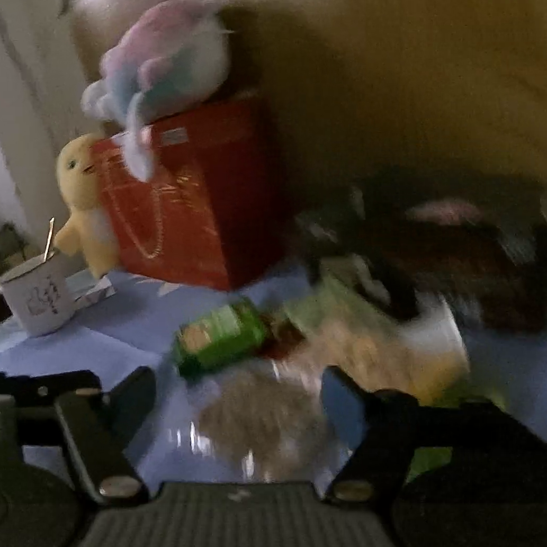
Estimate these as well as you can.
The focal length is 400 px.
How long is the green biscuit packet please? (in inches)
3.0

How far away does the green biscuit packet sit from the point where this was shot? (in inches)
11.0

